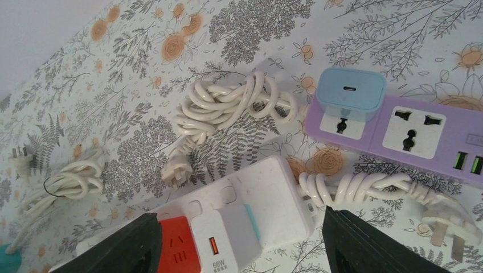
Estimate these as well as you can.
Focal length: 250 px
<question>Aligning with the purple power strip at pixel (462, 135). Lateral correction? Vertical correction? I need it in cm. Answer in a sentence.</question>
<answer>The sideways and vertical offset from the gripper's axis to the purple power strip is 15 cm to the right and 0 cm up.</answer>
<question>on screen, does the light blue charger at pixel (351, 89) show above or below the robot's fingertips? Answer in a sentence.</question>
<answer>The light blue charger at pixel (351, 89) appears above the robot's fingertips in the shot.</answer>
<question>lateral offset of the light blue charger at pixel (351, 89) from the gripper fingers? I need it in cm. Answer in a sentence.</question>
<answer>The TCP must translate sideways to align with the light blue charger at pixel (351, 89), by 7 cm to the right.</answer>
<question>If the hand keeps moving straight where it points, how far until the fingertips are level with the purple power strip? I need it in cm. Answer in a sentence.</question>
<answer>The axial distance from the jaws to the purple power strip is 9 cm.</answer>
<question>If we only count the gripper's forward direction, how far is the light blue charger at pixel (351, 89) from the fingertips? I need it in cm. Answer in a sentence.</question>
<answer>The remaining forward travel before the fingers are even with the light blue charger at pixel (351, 89) is 9 cm.</answer>
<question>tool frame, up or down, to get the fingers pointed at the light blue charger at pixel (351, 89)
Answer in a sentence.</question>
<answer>To aim directly at the light blue charger at pixel (351, 89), the end effector must shift, in its own frame, up.</answer>
